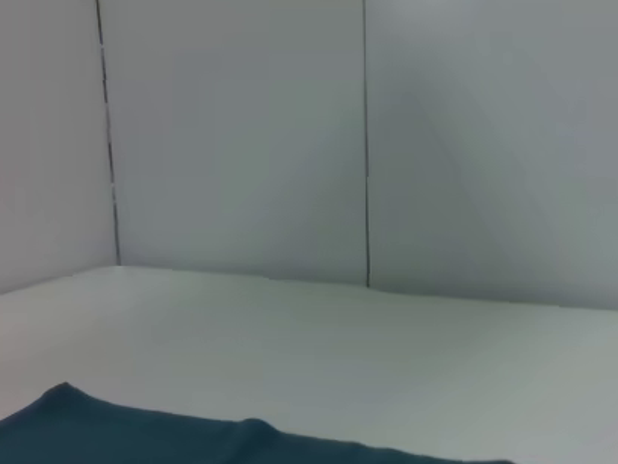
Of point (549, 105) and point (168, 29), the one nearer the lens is point (549, 105).
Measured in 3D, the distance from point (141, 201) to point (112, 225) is 6.2cm.
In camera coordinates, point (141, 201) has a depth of 127.9cm.
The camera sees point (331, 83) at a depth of 110.8cm.
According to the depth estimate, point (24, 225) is 118.5cm from the camera.
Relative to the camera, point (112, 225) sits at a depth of 130.7cm.
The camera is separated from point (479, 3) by 100.2cm.
